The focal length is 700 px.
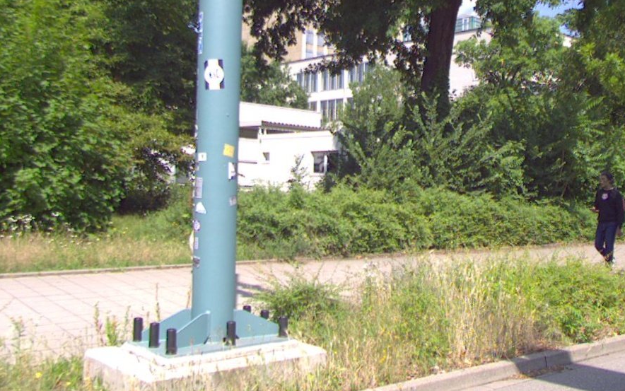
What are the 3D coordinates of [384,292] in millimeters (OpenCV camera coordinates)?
(683, 871, 6554)

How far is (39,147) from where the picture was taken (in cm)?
1254

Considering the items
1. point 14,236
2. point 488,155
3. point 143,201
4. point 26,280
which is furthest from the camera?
point 143,201

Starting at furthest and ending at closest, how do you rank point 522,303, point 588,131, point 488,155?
point 588,131
point 488,155
point 522,303

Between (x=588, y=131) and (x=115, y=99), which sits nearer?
(x=115, y=99)

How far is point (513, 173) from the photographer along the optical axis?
16.5 metres

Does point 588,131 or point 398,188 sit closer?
point 398,188

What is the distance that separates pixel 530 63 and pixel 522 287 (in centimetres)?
4520

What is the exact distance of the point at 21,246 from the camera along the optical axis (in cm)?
1066

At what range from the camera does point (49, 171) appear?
12.5 m

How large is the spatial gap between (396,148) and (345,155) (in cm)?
153

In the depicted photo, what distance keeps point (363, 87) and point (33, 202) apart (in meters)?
48.1

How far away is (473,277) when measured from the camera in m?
7.51

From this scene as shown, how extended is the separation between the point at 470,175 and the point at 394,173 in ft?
8.07

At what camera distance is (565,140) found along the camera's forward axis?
2008 cm

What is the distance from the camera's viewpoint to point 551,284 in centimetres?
715

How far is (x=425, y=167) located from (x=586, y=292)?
29.3 feet

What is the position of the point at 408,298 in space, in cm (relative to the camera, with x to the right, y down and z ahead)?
(83, 86, 604)

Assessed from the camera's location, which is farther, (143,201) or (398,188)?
(143,201)

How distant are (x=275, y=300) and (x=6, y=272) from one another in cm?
498

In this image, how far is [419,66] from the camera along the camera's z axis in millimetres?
23943

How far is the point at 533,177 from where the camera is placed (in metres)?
17.4

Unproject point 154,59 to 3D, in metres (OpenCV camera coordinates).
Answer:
(-4.75, -3.99, 21.56)
